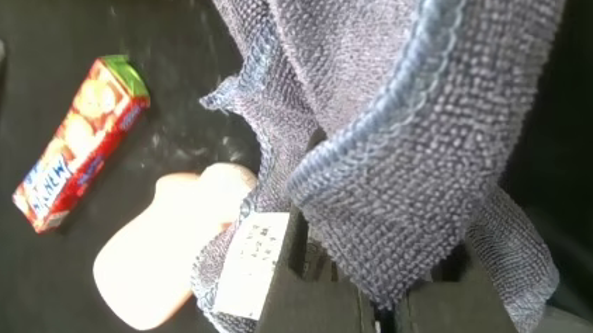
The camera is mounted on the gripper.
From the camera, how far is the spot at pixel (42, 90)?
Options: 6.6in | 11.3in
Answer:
11.3in
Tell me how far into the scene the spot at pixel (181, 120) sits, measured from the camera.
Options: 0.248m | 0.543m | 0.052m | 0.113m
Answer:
0.248m
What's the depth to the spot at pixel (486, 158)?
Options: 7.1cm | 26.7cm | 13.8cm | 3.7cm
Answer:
7.1cm
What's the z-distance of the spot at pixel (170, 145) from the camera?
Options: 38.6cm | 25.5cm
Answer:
25.5cm
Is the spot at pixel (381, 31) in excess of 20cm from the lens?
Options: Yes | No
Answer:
No
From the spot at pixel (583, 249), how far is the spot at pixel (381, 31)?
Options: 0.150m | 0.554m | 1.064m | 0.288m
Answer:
0.150m
